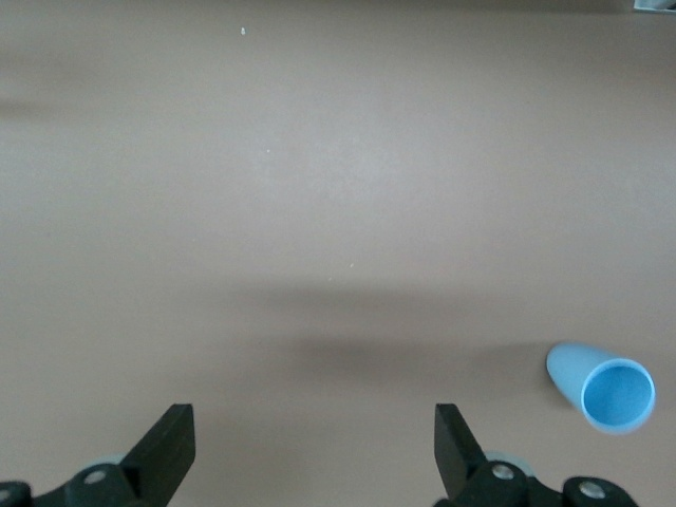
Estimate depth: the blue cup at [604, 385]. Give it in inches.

20.4in, roughly.

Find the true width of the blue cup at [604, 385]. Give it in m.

Something like 0.077m.

